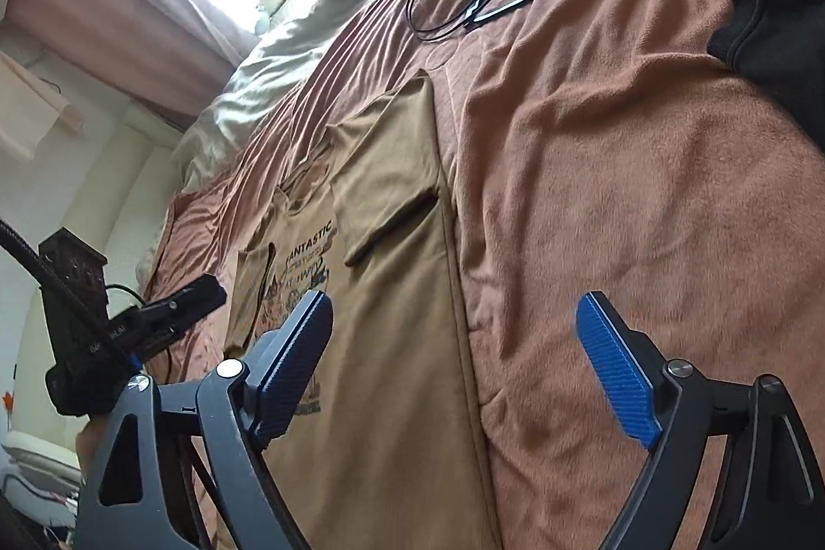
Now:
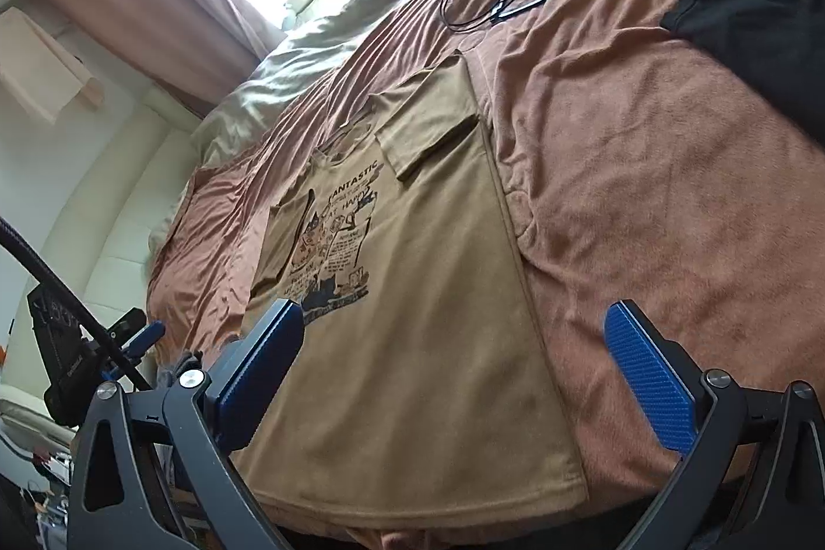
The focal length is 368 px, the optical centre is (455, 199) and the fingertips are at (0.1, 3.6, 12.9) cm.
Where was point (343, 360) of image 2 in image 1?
[305, 473]
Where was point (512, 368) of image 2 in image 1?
out of view
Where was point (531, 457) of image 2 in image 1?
out of view
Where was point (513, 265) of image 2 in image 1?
[471, 440]
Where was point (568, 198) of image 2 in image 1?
[555, 366]
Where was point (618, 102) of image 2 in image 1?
[644, 196]
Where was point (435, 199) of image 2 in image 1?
[384, 312]
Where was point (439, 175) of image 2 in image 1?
[390, 275]
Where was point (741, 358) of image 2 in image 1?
out of view
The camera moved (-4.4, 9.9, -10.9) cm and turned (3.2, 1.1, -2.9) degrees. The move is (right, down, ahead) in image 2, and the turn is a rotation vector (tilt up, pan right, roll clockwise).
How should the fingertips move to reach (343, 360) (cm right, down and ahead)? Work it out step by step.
Match in image 1: (305, 473)
Lens distortion: too large to triangulate
Estimated depth ≈ 32.1 cm
Right of the camera ≈ -10.9 cm
Down from the camera ≈ 15.7 cm
Offset = (right, down, depth) − fingertips = (-10.9, 15.7, 32.1) − (0.1, 3.6, 12.9) = (-11.0, 12.1, 19.2) cm
Between the fingers? no
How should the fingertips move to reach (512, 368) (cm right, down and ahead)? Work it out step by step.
Match in image 1: out of view, so can't triangulate
Estimated depth ≈ 22.8 cm
Right of the camera ≈ 3.8 cm
Down from the camera ≈ 11.4 cm
Offset = (right, down, depth) − fingertips = (3.8, 11.4, 22.8) − (0.1, 3.6, 12.9) = (3.7, 7.8, 9.9) cm
Between the fingers? no
